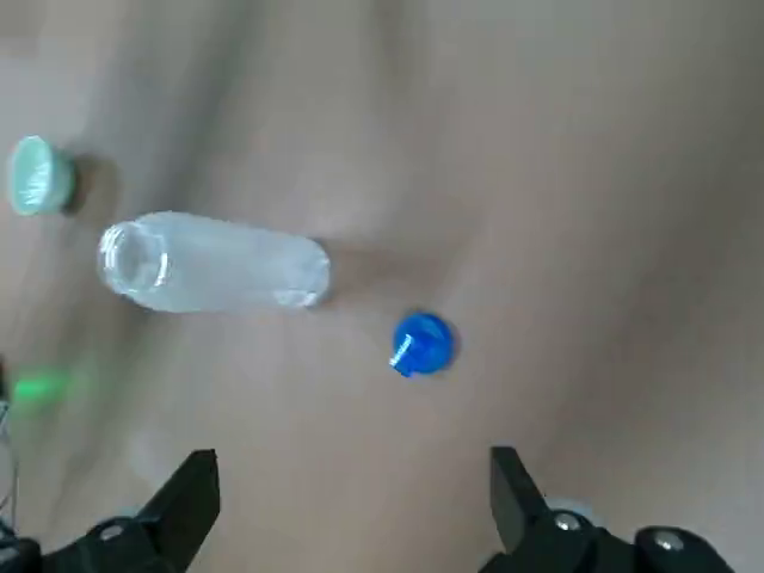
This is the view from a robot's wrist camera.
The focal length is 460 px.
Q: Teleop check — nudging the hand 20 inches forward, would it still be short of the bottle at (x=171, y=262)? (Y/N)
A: N.
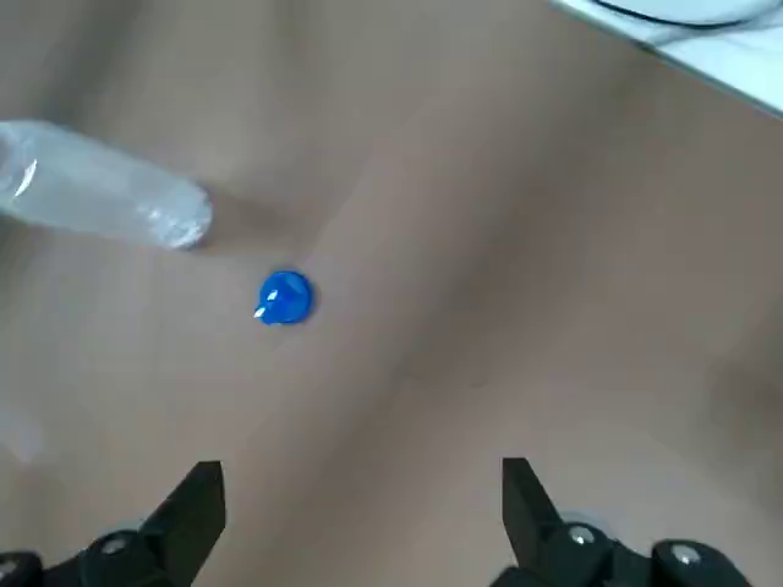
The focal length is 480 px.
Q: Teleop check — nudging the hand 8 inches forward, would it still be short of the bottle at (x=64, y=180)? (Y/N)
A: Y.
